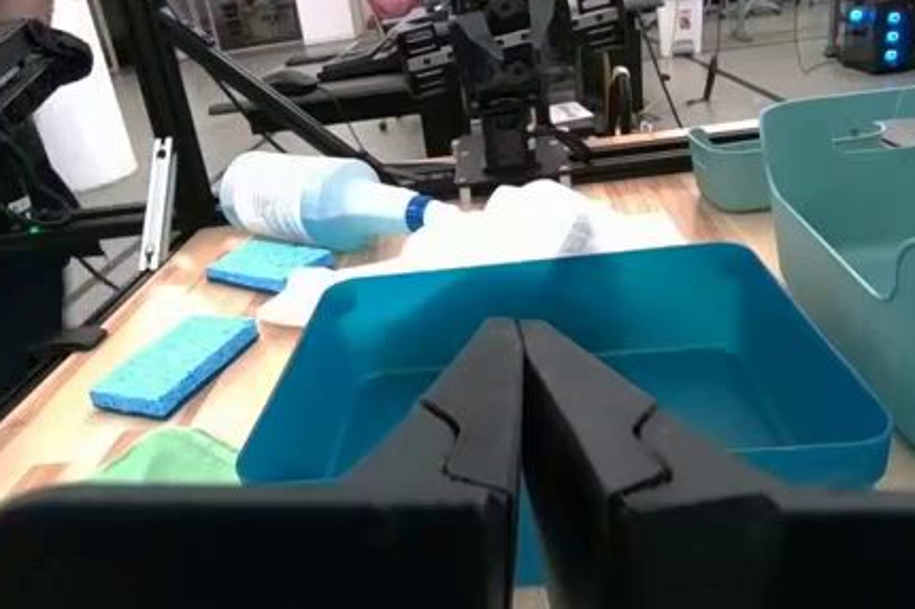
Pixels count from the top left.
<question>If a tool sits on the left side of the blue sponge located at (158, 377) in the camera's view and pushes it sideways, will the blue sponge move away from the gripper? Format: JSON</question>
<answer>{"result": "no"}</answer>
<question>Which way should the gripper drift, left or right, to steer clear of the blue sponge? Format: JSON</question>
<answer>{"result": "right"}</answer>
